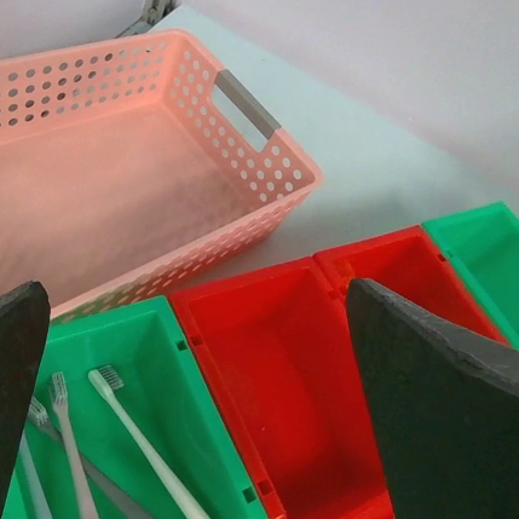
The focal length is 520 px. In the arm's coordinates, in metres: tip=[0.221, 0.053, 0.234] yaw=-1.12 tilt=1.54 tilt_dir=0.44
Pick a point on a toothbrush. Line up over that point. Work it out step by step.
Toothbrush: at (102, 376)
Where the gripper would land: (101, 469)
Error right in the image ~ -0.005 m
Error up in the image ~ 0.060 m
Image right, in the arm's axes = (cos(yaw), sin(yaw)) = (cos(-1.12), sin(-1.12)) = (0.436, -0.900)
Image up, in the arm's axes = (-sin(yaw), cos(yaw)) = (0.900, 0.436)
Move = error right * image right + error up * image up = -0.005 * (0.436, -0.900) + 0.060 * (0.900, 0.436) = (0.052, 0.031) m
New position = tip + move = (0.221, 0.053) + (0.052, 0.031) = (0.273, 0.084) m
Distance to move = sqrt(0.052**2 + 0.031**2) = 0.061 m
Lined up already (within 0.02 m)? 0.061 >= 0.02, so no
